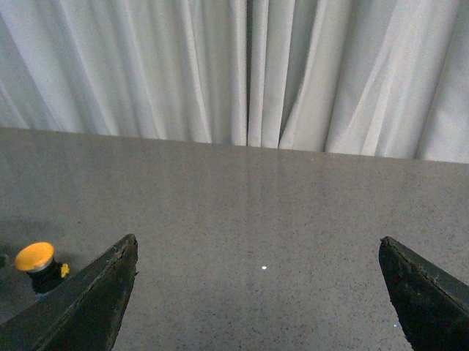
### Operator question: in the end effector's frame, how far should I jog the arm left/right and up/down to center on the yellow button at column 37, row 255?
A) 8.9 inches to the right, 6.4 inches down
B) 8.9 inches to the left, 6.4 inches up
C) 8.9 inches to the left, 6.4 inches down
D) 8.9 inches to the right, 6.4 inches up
C

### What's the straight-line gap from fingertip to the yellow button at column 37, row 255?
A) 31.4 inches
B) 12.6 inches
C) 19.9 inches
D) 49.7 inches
B

